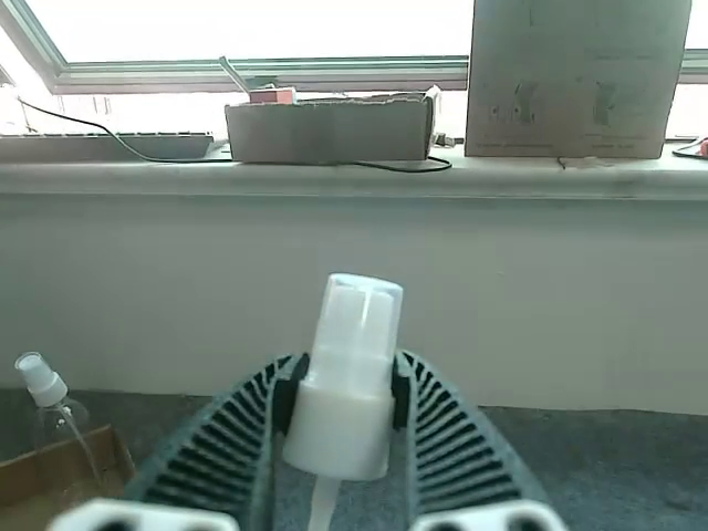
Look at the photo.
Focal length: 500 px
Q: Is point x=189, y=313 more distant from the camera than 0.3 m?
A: yes
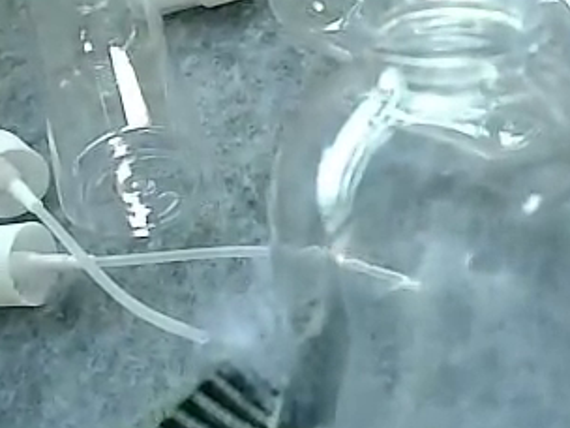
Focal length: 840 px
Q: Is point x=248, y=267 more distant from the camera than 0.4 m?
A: no
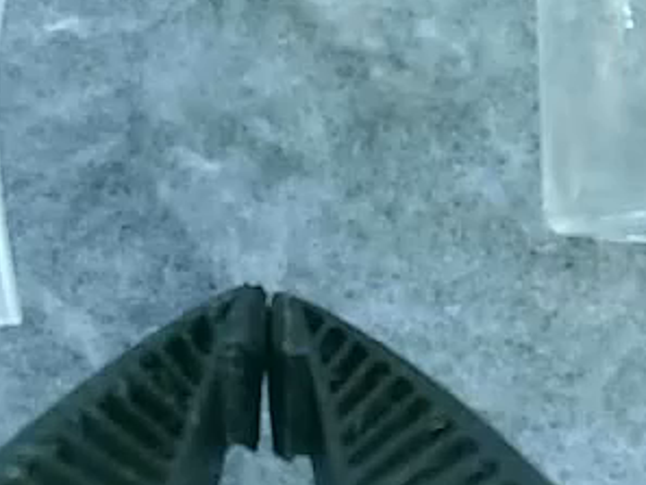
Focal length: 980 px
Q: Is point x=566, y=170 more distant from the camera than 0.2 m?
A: no
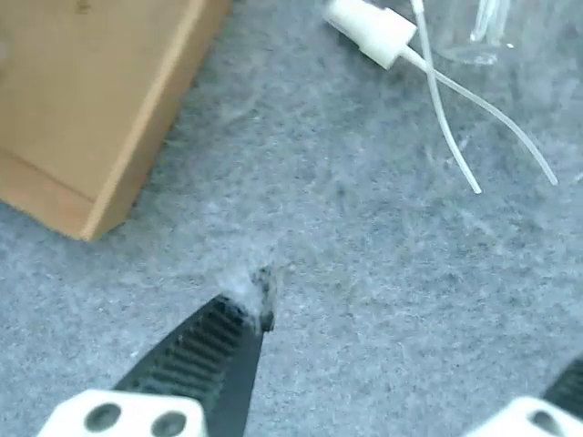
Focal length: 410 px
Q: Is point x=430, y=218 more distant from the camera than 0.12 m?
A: yes
